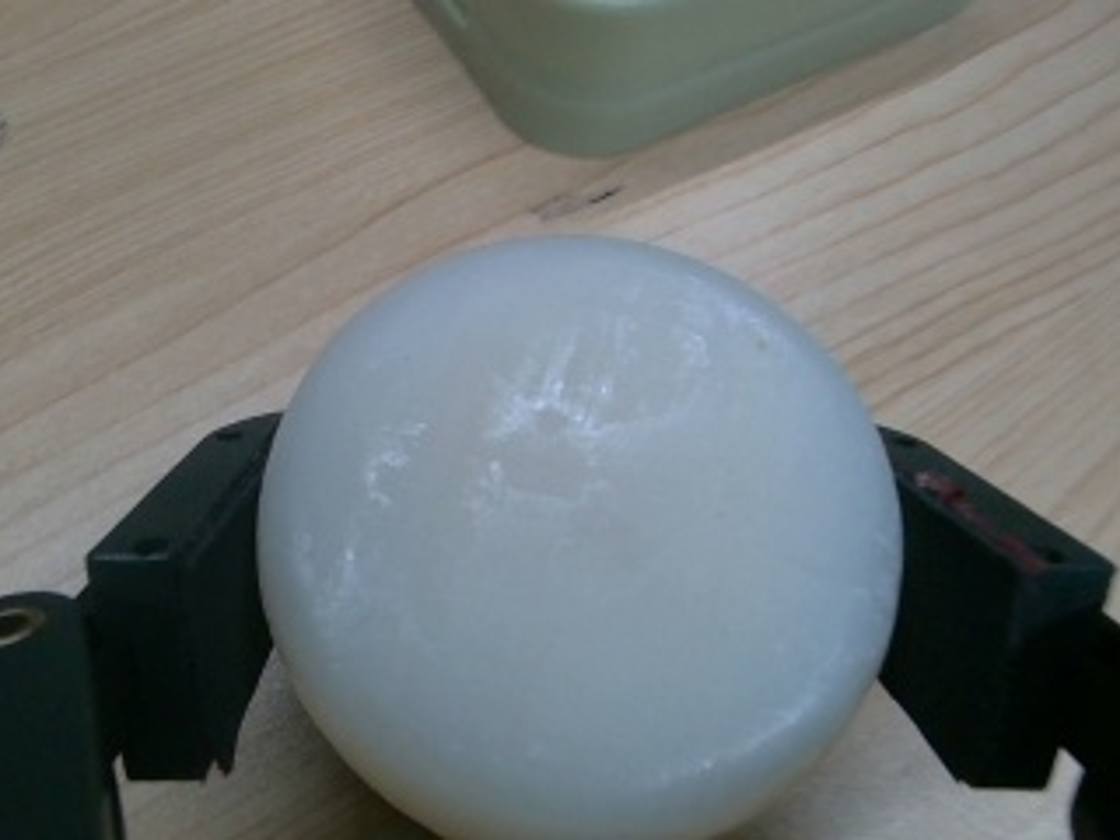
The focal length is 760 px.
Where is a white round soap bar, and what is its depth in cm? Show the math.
Position in the image: (579, 533)
Endpoints: (260, 539), (897, 539)
Size in pixels = 897 - 260 = 637 px
Actual size ≈ 6.2 cm
Depth = focal length * actual size / size in pixels = 760 * 6.2 / 637 = 7.4 cm
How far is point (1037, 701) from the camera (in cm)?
6.8
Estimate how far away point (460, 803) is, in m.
0.064
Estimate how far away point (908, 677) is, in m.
0.080
